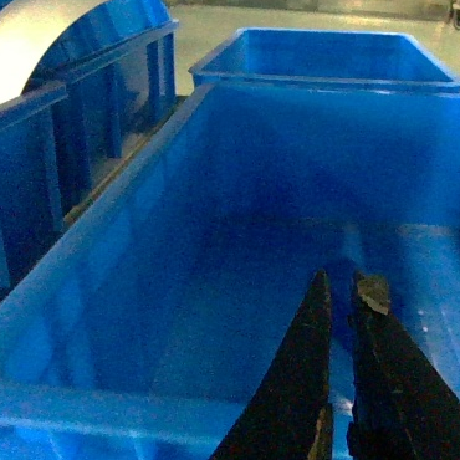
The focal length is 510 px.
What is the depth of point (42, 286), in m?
0.203
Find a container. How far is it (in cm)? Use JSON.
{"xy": [275, 56], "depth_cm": 97.3}
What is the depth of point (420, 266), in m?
0.514
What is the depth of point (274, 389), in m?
0.069
